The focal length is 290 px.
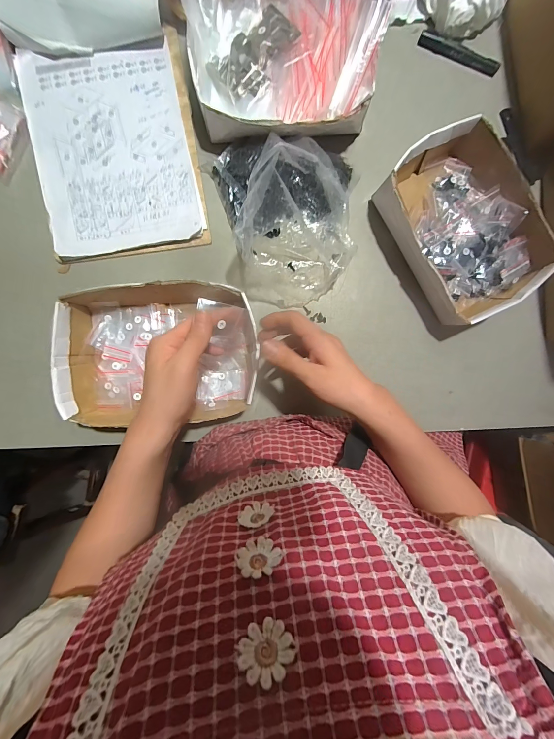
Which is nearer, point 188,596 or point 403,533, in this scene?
point 188,596

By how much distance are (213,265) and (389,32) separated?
45.8cm

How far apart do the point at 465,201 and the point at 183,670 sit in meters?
0.59

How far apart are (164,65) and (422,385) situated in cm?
60.6

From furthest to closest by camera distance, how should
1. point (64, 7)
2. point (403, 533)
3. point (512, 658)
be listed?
point (64, 7) → point (403, 533) → point (512, 658)

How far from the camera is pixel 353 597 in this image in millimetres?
174

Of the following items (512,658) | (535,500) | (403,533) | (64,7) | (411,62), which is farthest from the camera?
(535,500)

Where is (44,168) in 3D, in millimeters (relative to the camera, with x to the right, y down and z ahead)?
(-321, -282, 403)

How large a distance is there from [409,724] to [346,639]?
0.04 meters

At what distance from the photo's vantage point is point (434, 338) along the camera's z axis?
45.4cm

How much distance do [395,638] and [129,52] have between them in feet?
2.26

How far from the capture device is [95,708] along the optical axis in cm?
15.3

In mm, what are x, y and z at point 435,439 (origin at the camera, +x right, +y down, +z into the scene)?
(257, 110, 467)

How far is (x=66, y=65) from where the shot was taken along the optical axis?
392 millimetres

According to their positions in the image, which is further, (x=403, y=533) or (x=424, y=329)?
(x=424, y=329)

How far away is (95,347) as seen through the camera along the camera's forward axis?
1.375 feet

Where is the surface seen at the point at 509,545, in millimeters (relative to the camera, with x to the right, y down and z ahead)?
(221, 164, 275)

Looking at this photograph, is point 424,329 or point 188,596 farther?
point 424,329

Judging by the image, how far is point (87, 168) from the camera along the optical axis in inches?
16.05

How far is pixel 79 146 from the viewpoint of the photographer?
1.320 ft

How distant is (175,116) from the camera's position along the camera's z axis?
405mm

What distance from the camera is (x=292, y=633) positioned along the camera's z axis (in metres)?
0.16

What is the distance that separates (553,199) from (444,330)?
292 millimetres
